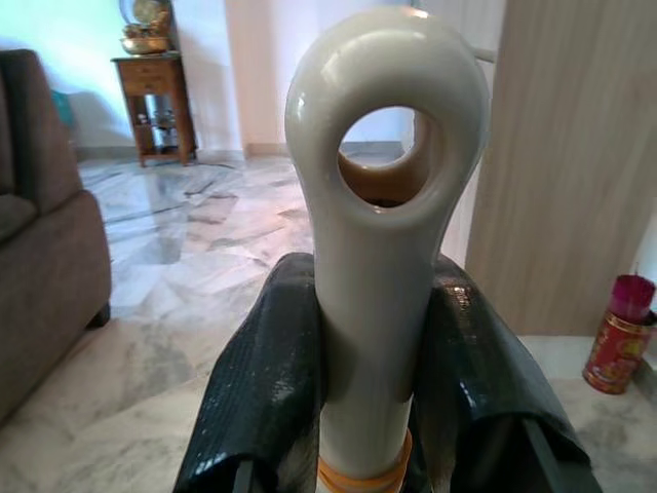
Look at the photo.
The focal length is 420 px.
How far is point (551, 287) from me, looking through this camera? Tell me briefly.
Approximately 44.0 in.
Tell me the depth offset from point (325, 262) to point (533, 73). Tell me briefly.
Around 32.4 in deeper.
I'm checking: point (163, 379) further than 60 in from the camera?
No
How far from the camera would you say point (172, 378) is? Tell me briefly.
42.5 in or so.
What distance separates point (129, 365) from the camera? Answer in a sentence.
It's roughly 44.2 in from the lens.
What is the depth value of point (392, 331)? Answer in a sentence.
Its depth is about 2.7 in.
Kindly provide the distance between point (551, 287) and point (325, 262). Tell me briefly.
Just about 47.7 in.
